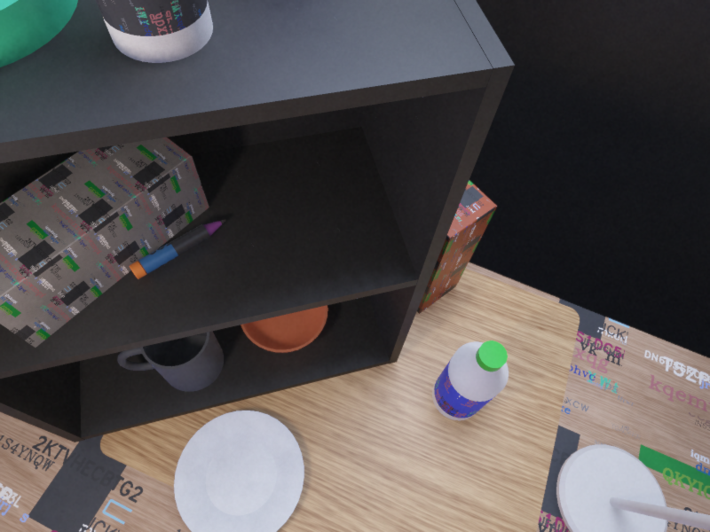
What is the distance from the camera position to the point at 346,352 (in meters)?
0.685

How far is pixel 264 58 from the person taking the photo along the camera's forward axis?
25.8 cm

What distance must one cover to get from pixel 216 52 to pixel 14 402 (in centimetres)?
41.8

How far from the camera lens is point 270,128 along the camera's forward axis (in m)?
0.527

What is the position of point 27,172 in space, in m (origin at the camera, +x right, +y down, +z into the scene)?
(-0.318, -0.091, 0.492)

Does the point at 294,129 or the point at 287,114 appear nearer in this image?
the point at 287,114

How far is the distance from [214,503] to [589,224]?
2.892 ft

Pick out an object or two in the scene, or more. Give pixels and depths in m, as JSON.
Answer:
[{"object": "bottle", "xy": [470, 379], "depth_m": 0.551}, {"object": "mug", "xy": [177, 355], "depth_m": 0.667}]

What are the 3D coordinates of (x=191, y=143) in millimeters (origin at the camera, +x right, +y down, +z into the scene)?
(-167, -125, 516)

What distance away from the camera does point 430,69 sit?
0.260 metres

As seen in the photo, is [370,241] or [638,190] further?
[638,190]

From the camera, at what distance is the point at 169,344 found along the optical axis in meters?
0.664

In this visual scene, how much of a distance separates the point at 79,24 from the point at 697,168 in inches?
36.51

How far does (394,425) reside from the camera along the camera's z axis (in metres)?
0.654

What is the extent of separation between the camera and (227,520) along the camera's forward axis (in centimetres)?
58.5

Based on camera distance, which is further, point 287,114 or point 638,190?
point 638,190

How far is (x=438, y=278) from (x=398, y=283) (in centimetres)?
19.3

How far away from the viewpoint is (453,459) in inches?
25.08
